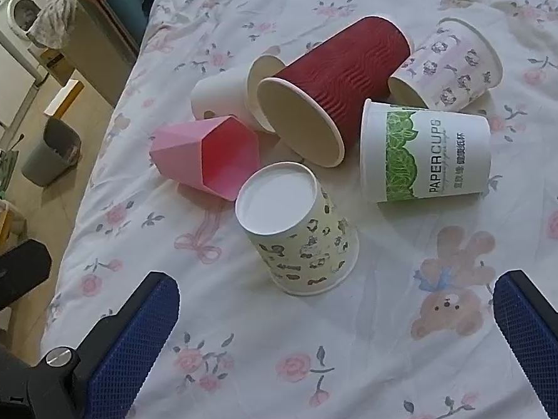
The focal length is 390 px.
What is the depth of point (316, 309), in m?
0.247
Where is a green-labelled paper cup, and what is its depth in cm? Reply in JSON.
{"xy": [423, 153], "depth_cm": 23.2}
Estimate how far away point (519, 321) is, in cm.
9.0
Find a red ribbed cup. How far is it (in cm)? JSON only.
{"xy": [332, 87], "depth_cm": 26.9}
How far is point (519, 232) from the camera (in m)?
0.234
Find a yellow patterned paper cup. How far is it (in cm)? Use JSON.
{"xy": [301, 231], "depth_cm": 21.7}
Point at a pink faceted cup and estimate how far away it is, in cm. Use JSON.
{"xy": [206, 156], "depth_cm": 28.5}
